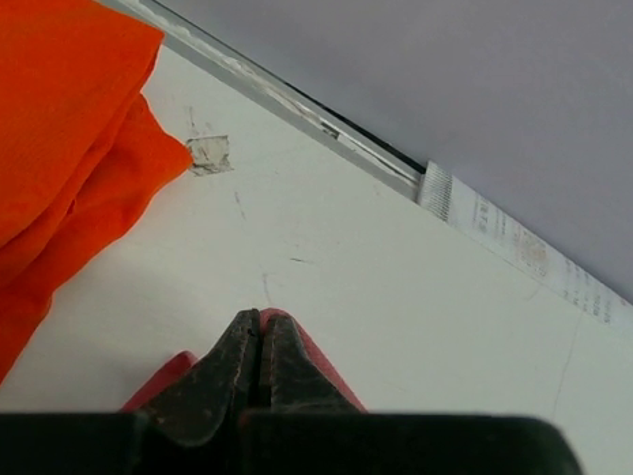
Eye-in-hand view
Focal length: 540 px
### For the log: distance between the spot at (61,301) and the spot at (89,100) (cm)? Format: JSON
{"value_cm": 7.8}

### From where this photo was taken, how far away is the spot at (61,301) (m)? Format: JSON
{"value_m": 0.198}

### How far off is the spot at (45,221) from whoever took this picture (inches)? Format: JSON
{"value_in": 7.0}

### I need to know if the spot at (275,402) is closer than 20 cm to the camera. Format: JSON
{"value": true}

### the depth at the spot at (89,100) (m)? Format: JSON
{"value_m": 0.204}

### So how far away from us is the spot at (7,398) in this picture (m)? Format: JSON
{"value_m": 0.174}

